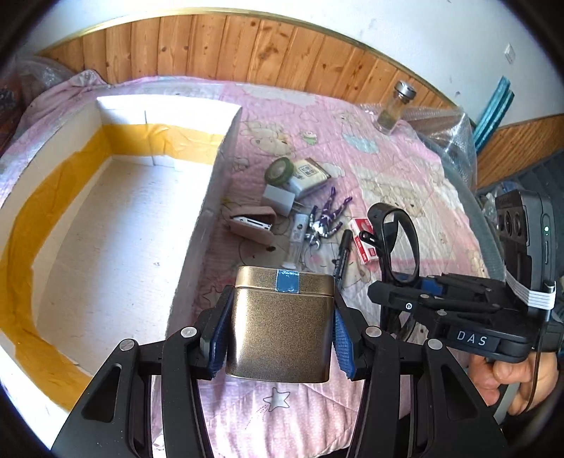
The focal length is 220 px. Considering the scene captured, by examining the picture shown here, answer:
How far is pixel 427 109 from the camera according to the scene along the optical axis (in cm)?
60.3

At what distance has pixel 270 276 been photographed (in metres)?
0.095

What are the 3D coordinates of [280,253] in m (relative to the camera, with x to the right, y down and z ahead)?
(0.001, 0.024, 0.269)

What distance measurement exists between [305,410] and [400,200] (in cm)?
41.1

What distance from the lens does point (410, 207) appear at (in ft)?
1.313

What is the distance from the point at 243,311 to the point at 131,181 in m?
0.287

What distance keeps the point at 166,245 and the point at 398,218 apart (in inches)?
9.54

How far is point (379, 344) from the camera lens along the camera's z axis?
68 mm

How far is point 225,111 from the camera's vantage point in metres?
0.213

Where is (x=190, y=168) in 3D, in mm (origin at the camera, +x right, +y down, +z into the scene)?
(-129, -95, 289)

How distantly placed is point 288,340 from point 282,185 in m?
0.262

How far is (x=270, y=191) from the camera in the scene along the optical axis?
29.2cm

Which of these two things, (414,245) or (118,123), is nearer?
(414,245)

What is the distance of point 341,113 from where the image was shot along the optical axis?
549mm

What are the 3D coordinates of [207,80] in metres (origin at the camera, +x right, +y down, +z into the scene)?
(-0.204, -0.437, 0.484)

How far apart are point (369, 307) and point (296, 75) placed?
63.5cm

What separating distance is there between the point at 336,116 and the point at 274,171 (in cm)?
35.9

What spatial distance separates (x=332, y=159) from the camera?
40.4cm

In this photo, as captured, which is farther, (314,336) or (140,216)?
(140,216)

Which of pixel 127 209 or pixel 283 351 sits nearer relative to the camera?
pixel 283 351

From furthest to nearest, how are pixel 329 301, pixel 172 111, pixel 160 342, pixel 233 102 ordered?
pixel 233 102, pixel 172 111, pixel 329 301, pixel 160 342

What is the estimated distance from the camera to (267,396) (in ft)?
0.574

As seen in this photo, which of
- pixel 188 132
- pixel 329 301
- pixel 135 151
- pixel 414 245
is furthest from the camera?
pixel 135 151
